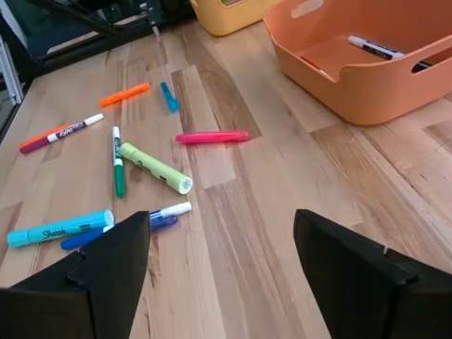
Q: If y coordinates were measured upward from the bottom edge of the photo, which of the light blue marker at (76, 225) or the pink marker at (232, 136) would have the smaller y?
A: The light blue marker
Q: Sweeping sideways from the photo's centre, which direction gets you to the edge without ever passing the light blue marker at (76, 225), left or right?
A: Right
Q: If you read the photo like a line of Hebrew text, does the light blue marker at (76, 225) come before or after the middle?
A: After
